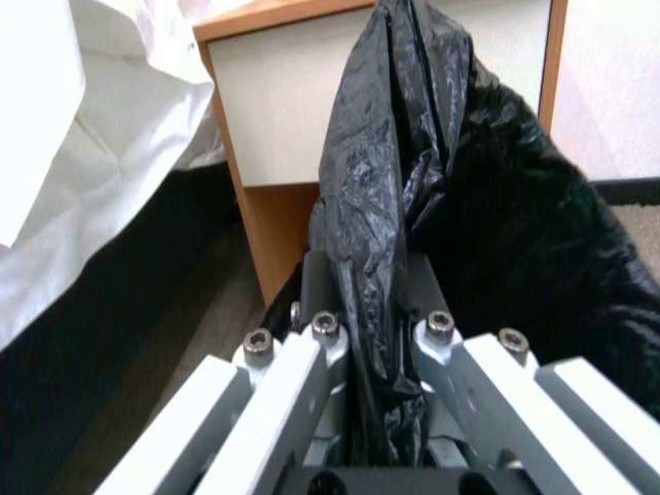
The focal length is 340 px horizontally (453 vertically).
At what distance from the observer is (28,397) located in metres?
0.297

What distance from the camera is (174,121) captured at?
31.6 cm

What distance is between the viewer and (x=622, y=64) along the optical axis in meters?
0.630

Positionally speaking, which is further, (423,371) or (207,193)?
(207,193)

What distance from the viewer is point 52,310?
12.34 inches

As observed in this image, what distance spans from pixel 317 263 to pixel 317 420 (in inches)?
1.74

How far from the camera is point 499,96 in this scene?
0.474 ft

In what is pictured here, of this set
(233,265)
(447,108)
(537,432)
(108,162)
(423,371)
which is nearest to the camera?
(537,432)

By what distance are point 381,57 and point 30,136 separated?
7.83 inches

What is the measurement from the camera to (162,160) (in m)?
0.318

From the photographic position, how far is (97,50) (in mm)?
240

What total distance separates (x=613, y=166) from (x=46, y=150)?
92.9 centimetres

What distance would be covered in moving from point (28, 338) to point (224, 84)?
0.277 meters

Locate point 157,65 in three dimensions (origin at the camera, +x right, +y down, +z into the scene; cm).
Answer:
(-14.3, -11.3, 27.4)

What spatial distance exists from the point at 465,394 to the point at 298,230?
0.586 metres

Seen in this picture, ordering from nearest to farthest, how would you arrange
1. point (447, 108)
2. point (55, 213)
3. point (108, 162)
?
1. point (447, 108)
2. point (55, 213)
3. point (108, 162)

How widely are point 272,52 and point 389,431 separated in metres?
0.361

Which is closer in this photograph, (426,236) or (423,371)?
(423,371)

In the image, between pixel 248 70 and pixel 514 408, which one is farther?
pixel 248 70

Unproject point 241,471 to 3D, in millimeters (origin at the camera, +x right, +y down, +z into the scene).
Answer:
(-16, 29, 59)

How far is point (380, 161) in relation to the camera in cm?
11.1

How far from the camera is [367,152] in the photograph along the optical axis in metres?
0.114

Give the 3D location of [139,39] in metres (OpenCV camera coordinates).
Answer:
(-0.140, -0.114, 0.243)
